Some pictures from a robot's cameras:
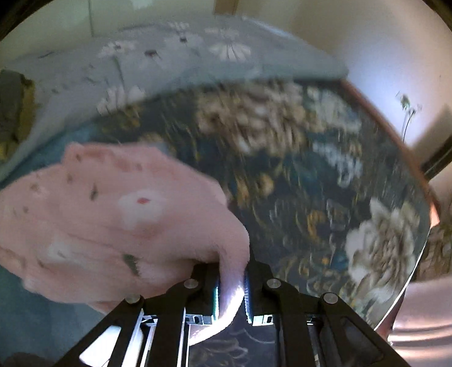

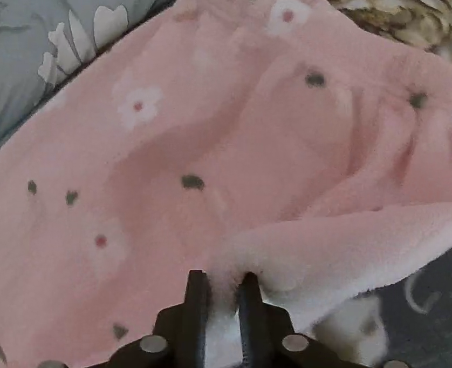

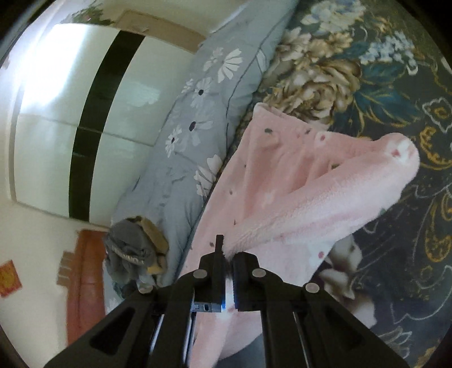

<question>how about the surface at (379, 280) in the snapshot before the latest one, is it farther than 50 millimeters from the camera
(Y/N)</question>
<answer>Y</answer>
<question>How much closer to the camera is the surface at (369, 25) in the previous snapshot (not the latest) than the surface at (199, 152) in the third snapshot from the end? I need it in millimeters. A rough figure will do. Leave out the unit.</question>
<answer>74</answer>
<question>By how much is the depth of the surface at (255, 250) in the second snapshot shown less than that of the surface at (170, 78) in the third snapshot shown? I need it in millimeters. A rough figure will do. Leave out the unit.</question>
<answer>1133</answer>
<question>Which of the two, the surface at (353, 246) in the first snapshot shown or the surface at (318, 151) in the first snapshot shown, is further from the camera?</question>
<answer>surface at (318, 151) in the first snapshot shown</answer>
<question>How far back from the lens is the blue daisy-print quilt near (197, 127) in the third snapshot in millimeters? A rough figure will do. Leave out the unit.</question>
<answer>473</answer>
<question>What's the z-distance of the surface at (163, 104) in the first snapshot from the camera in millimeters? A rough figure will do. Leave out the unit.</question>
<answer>359</answer>
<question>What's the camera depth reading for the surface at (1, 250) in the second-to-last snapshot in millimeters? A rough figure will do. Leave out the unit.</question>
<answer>263</answer>
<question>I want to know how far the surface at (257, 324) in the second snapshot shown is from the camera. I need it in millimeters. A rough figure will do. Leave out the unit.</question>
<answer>85</answer>
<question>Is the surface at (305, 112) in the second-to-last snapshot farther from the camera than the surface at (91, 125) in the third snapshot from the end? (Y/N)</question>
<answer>N</answer>
